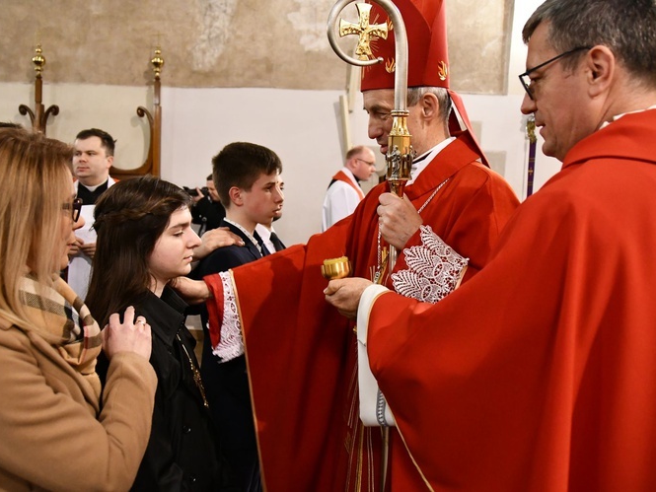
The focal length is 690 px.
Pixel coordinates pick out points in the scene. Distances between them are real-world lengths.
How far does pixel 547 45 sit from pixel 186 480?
1415 mm

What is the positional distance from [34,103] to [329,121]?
10.2ft

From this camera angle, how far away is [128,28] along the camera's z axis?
7.16m

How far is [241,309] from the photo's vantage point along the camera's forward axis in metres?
2.37

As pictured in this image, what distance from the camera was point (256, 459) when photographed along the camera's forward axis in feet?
9.20

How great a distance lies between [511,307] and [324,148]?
20.2 ft

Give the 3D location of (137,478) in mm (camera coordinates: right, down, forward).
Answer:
(-467, 571, 1699)

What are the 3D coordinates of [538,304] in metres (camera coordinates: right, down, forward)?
(0.40, 0.11, 1.34)

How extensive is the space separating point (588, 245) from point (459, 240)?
25.8 inches

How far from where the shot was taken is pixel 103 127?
726 centimetres

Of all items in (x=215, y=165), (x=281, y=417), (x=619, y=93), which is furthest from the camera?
(x=215, y=165)

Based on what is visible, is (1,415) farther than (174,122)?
No

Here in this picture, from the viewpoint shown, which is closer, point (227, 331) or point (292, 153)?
point (227, 331)

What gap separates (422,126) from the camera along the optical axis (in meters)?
2.21

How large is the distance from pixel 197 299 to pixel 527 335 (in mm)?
1270

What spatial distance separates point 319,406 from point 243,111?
5425mm

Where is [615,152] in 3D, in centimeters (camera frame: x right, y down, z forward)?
(57, -18, 137)

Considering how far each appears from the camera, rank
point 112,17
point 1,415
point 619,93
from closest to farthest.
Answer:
point 1,415, point 619,93, point 112,17

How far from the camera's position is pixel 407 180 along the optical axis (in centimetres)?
204

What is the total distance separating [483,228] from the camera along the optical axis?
6.24ft

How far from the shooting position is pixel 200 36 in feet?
23.7

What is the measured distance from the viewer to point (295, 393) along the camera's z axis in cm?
232
